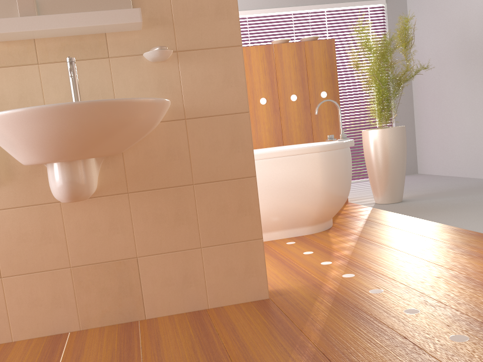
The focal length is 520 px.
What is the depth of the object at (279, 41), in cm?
465.5
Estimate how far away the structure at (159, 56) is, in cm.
202.1
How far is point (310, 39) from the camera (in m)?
4.674
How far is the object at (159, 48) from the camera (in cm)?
202.0
